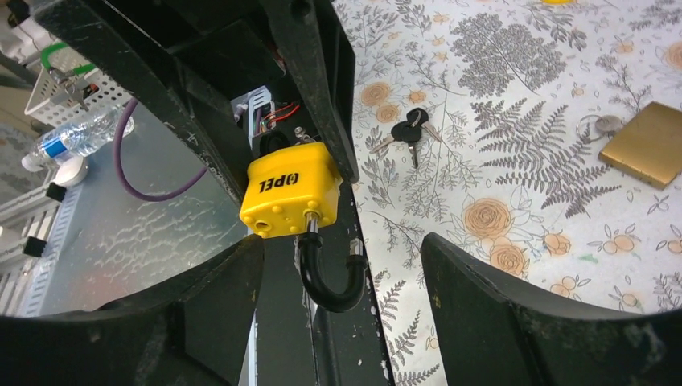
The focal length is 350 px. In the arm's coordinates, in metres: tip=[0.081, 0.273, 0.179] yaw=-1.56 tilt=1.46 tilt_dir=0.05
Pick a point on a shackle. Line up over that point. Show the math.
Shackle: at (310, 268)
Spot straight below the gripper: (354, 251)
Error right in the image ≈ -0.014 m
Error up in the image ≈ -0.011 m
Image right, in the arm's axes = (cos(yaw), sin(yaw)) = (cos(-1.56), sin(-1.56)) = (0.011, -1.000)
Image up, in the arm's axes = (-sin(yaw), cos(yaw)) = (1.000, 0.011)
Move = error right × image right + error up × image up = -0.014 × (0.011, -1.000) + (-0.011) × (1.000, 0.011) = (-0.011, 0.014) m
Target = tip + move = (0.081, 0.273) + (-0.011, 0.014) = (0.070, 0.287) m
Distance to move = √((-0.011)² + 0.014²) = 0.018 m
Already lined up (within 0.02 m)? 0.018 < 0.02, so yes
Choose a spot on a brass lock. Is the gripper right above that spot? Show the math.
Brass lock: at (648, 145)
Spot straight below the gripper: (354, 251)
Error right in the image ≈ 0.195 m
Error up in the image ≈ 0.114 m
Image right, in the arm's axes = (cos(yaw), sin(yaw)) = (cos(-1.56), sin(-1.56)) = (0.011, -1.000)
Image up, in the arm's axes = (-sin(yaw), cos(yaw)) = (1.000, 0.011)
Move = error right × image right + error up × image up = 0.195 × (0.011, -1.000) + 0.114 × (1.000, 0.011) = (0.116, -0.194) m
Target = tip + move = (0.081, 0.273) + (0.116, -0.194) = (0.197, 0.079) m
Distance to move = √(0.116² + (-0.194)²) = 0.226 m
Lined up (within 0.02 m)? 0.226 ≥ 0.02, so no
